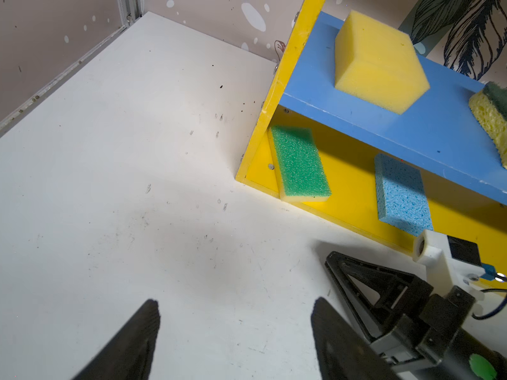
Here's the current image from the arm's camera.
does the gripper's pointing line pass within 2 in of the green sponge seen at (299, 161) No
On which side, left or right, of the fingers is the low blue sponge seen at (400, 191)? Right
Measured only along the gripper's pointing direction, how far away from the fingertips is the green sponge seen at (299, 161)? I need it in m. 0.223 m
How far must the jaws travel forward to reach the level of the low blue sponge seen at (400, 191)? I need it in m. 0.227 m
